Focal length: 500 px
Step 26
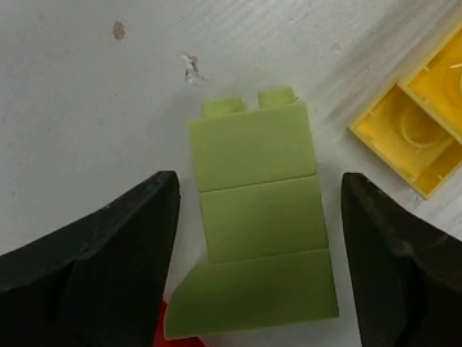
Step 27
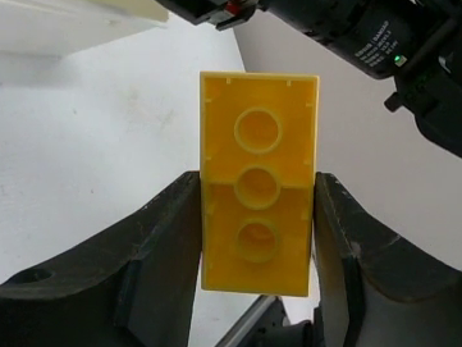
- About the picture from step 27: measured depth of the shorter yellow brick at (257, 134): 130 mm
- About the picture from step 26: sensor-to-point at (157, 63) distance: 159 mm
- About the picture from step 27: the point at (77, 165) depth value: 388 mm
